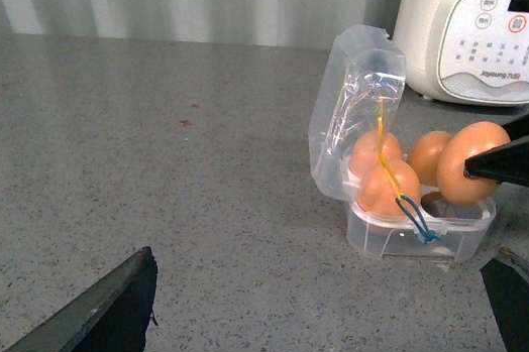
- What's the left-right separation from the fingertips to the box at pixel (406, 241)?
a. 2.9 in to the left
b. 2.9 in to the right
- b
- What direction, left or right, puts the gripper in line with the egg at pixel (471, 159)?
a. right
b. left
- a
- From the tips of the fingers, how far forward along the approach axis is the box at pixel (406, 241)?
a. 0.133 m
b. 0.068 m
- a
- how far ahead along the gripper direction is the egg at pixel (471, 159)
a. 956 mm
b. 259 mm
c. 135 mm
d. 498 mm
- c
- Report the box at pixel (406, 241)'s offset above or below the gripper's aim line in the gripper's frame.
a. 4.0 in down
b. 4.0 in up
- a
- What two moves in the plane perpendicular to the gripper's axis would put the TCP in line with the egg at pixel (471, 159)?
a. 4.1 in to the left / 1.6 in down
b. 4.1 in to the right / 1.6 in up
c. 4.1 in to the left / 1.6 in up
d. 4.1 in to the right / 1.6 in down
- d
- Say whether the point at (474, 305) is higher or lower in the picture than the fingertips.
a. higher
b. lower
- b
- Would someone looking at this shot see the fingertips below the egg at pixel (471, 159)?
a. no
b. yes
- b
